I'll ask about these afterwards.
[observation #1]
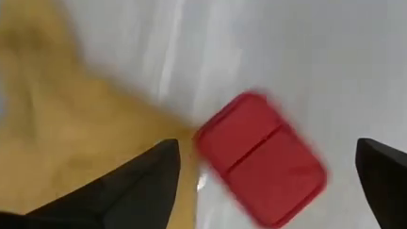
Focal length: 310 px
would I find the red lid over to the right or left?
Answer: Right.
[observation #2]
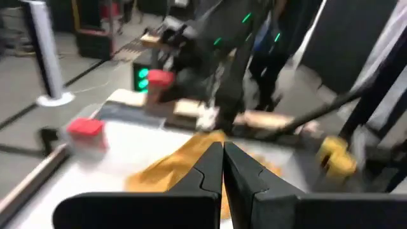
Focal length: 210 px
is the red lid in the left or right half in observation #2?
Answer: Left.
